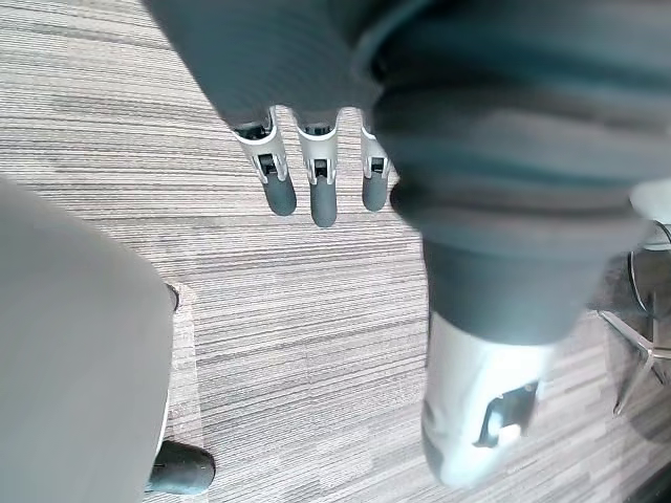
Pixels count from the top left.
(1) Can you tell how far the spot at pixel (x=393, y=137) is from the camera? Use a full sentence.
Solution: The spot at pixel (x=393, y=137) is at a depth of 6.0 centimetres.
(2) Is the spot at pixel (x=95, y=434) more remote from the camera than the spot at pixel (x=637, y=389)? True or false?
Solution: False.
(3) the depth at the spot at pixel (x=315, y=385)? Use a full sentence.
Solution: The depth of the spot at pixel (x=315, y=385) is 57.2 centimetres.
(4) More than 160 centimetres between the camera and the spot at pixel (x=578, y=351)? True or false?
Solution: False.
